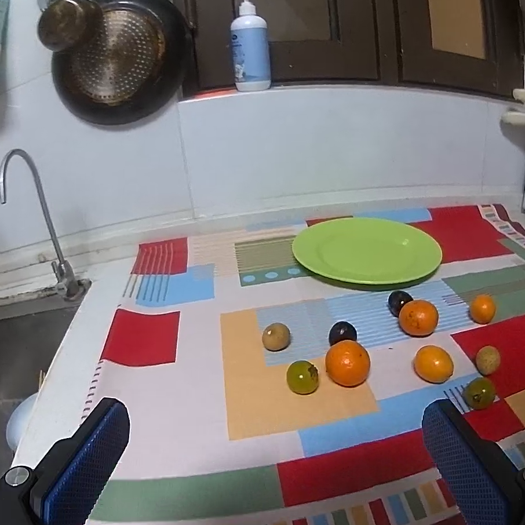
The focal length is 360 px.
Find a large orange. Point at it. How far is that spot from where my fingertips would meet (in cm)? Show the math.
Where the fingertips would meet: pixel (274, 392), depth ≈ 13.1 cm
Large orange: pixel (345, 360), depth ≈ 28.7 cm
Forward = object depth - fingertip depth = 28.7 - 13.1 = 15.6 cm
Right of the fingertips ≈ 5.8 cm
Down from the fingertips ≈ 1.5 cm
Straight-line distance = √(forward² + right² + down²) = √(15.6² + 5.8² + 1.5²) = 16.7 cm
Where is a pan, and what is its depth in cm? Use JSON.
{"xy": [110, 80], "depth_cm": 40.2}
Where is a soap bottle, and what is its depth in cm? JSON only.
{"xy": [249, 28], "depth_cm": 42.8}
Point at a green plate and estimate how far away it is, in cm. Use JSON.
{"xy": [352, 250], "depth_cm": 51.5}
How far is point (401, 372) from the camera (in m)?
0.308
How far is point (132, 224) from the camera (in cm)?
56.9
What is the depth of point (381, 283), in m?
0.407
